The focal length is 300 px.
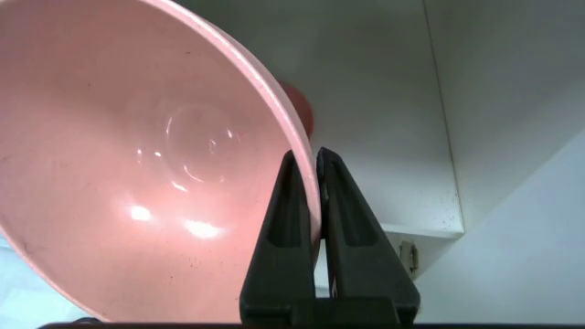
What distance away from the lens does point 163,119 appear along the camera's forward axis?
0.151 meters

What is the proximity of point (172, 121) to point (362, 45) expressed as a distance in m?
0.358

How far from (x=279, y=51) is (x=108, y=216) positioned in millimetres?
359

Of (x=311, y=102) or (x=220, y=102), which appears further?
(x=311, y=102)

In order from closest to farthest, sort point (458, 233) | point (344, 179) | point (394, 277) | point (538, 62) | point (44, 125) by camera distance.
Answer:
1. point (394, 277)
2. point (344, 179)
3. point (44, 125)
4. point (538, 62)
5. point (458, 233)

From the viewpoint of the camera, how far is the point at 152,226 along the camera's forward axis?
6.26 inches

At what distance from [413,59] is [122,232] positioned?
1.303 ft

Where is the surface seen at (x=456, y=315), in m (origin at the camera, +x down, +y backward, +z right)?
(0.148, -0.291, 0.161)

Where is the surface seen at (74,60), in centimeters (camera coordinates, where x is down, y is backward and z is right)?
(-4.4, -12.4, -9.1)

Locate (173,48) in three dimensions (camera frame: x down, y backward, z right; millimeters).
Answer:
(-48, -121, -49)

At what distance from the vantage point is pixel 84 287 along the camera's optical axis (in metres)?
0.139

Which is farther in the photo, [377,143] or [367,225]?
[377,143]

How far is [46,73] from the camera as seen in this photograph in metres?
0.122

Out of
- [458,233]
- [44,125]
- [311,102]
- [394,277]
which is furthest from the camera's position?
[311,102]

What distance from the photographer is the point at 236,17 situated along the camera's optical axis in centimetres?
50.0

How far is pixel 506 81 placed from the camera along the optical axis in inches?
8.88

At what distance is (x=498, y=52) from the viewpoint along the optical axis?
0.241m

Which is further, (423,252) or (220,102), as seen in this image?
(423,252)

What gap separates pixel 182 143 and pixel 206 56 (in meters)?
0.053

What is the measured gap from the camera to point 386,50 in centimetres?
42.0

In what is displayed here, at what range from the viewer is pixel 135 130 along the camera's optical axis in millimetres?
152

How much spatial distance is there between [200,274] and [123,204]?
0.181 feet

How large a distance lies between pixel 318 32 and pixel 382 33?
3.75 inches
